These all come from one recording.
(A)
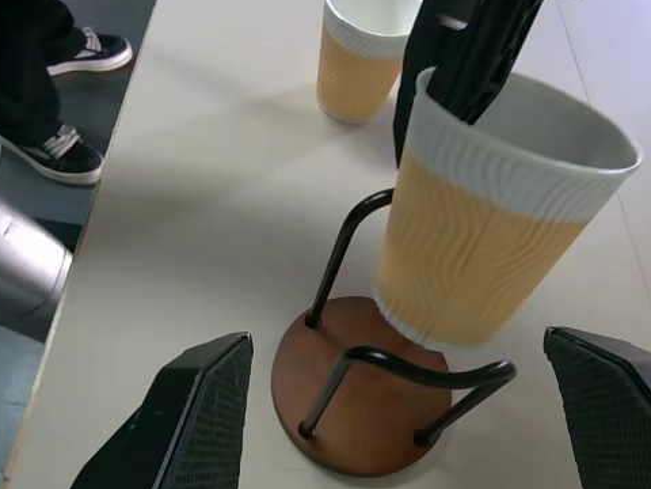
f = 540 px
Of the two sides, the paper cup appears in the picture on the right.
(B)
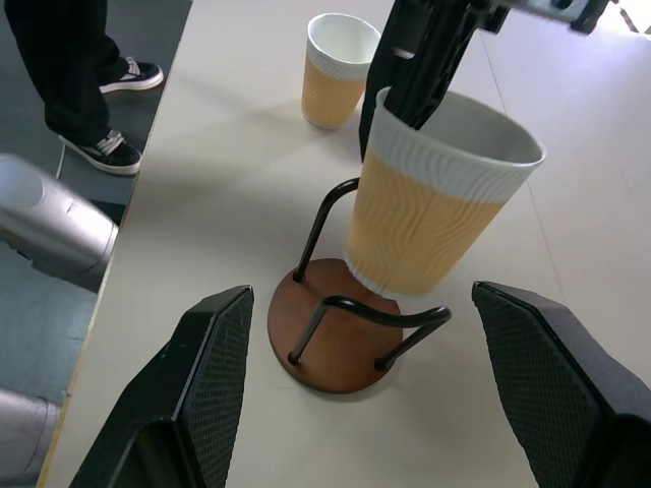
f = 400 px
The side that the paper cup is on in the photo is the right.
